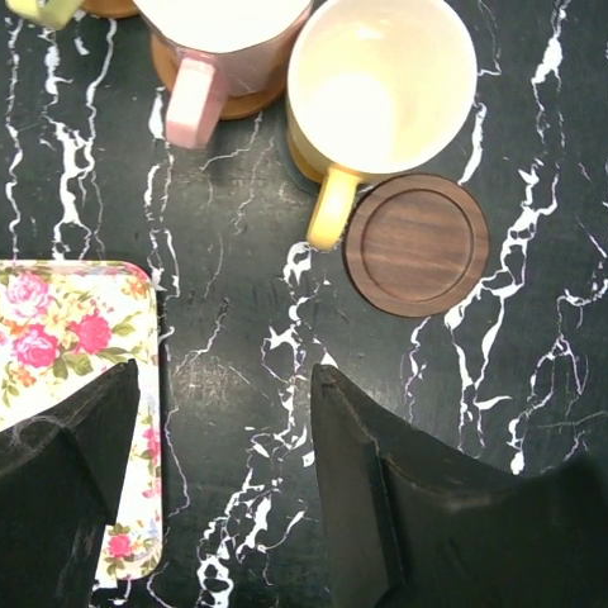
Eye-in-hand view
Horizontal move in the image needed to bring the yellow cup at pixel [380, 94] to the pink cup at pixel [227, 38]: left.
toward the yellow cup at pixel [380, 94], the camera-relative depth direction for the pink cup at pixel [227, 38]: farther
